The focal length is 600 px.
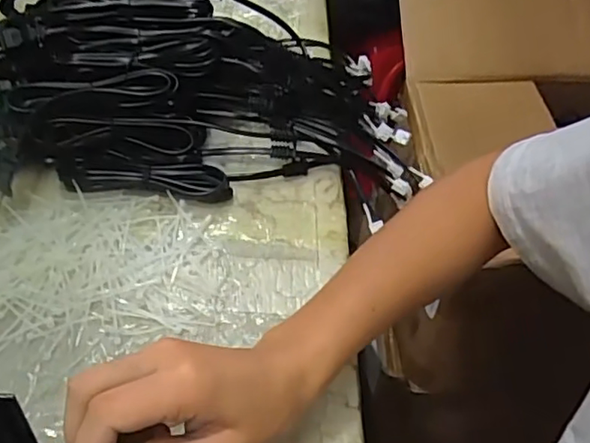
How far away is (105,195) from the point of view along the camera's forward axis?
49.4cm

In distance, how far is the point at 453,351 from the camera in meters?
0.72

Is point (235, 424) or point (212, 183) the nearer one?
point (235, 424)

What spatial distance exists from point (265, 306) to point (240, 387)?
15.0 centimetres

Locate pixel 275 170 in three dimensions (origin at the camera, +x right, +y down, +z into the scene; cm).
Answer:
(-1.9, -4.5, 53.5)

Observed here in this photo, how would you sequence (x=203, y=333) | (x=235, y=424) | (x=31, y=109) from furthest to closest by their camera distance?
(x=31, y=109), (x=203, y=333), (x=235, y=424)

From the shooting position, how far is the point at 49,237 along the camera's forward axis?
45.0 centimetres

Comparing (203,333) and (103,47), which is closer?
(203,333)

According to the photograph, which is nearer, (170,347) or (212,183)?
(170,347)

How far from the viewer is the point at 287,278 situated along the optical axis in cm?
44.9

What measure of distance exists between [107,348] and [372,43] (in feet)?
3.90

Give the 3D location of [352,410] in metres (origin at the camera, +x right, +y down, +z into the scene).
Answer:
(0.036, 0.120, 0.378)

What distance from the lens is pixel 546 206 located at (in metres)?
0.37

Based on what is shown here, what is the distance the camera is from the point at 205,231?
47.8 cm

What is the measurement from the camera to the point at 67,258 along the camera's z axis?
1.431 ft

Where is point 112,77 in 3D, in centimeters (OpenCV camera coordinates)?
(-16.1, -12.6, 52.0)

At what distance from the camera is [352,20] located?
4.059ft

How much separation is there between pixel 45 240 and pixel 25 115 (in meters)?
0.12

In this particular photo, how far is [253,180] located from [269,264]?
98 mm

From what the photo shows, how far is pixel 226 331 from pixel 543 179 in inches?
8.79

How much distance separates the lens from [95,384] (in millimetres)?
266

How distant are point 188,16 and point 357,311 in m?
0.33

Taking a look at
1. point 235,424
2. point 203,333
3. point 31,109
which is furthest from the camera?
point 31,109
